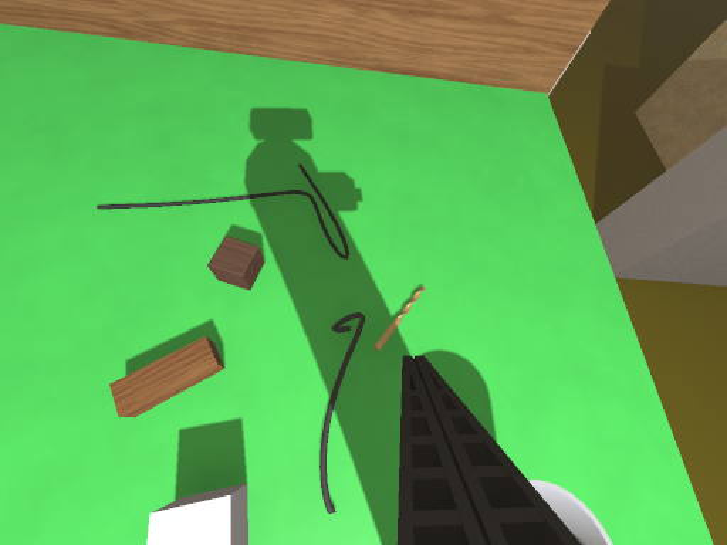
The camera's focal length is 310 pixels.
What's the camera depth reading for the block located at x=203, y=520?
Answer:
approx. 0.195 metres
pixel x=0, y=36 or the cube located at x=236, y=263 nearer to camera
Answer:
the cube located at x=236, y=263
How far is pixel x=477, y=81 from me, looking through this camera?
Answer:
approx. 0.528 metres
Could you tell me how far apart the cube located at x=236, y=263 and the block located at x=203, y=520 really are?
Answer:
approx. 0.191 metres
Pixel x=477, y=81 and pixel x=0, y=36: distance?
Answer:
approx. 0.726 metres
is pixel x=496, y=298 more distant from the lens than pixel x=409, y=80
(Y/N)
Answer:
N
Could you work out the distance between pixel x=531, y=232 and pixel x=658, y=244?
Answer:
approx. 1.338 metres
